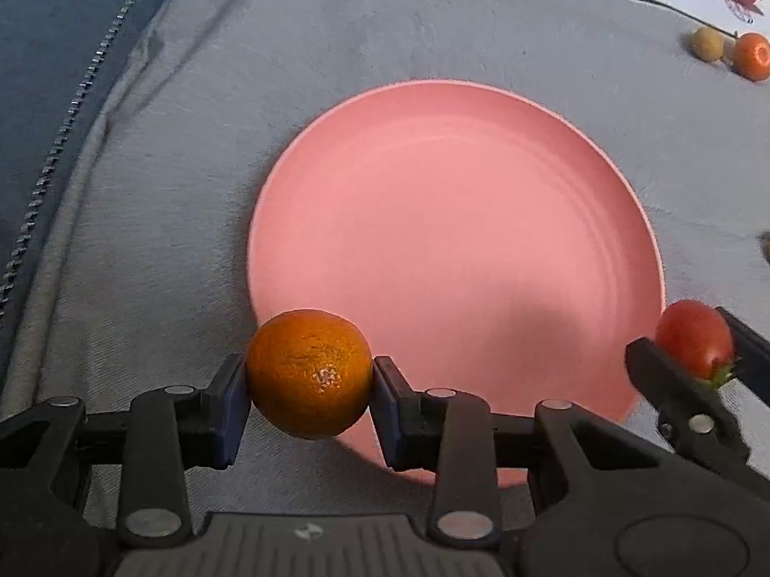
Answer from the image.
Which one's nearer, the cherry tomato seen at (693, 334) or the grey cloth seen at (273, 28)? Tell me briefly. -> The closer one is the cherry tomato.
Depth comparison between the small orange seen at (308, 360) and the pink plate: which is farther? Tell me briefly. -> Looks like the pink plate.
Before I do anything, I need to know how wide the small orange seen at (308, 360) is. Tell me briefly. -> I'd estimate 3.1 cm.
